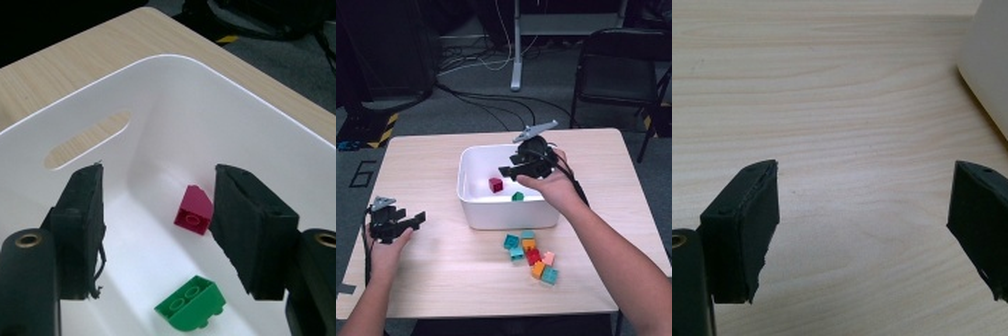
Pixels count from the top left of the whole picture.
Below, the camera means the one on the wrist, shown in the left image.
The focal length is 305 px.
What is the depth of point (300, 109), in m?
0.403
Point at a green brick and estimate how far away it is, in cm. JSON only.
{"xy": [191, 303], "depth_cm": 23.7}
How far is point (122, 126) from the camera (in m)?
0.394
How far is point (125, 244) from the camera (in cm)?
29.7
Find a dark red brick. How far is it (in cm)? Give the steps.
Location: (193, 209)
Edges: (189, 231), (203, 191)
Span in pixels = √((203 - 189)² + (231 - 191)²) = 42 px
Physical span ≈ 4.2 cm
Depth = focal length × physical span / span in pixels = 305 × 4.2 / 42 = 30.5 cm
